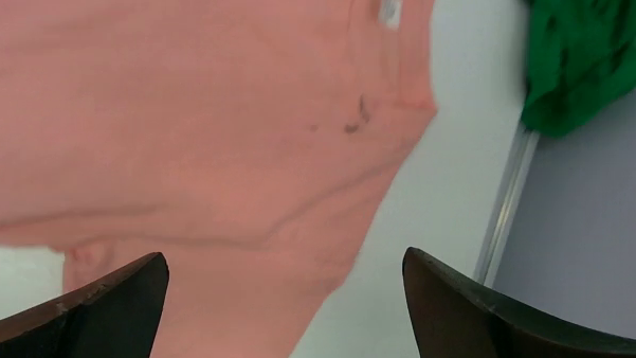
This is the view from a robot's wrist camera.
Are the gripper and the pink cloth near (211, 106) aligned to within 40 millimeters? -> nope
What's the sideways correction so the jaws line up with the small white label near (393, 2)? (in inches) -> 3.5 inches right
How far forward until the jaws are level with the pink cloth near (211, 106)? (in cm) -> 19.0 centimeters
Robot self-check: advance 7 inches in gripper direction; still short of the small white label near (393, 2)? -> yep
